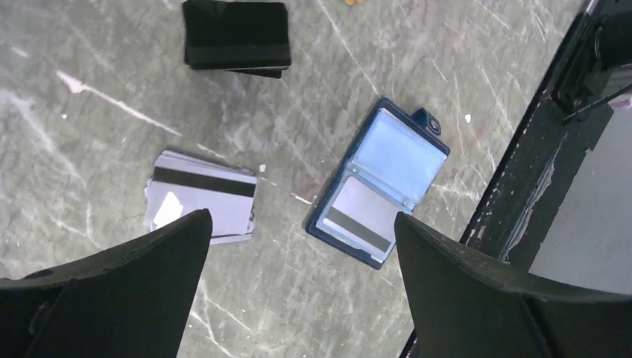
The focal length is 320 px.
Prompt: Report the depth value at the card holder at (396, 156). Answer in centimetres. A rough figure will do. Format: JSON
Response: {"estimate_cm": 34}

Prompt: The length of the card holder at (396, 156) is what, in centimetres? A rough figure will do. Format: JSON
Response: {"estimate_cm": 17}

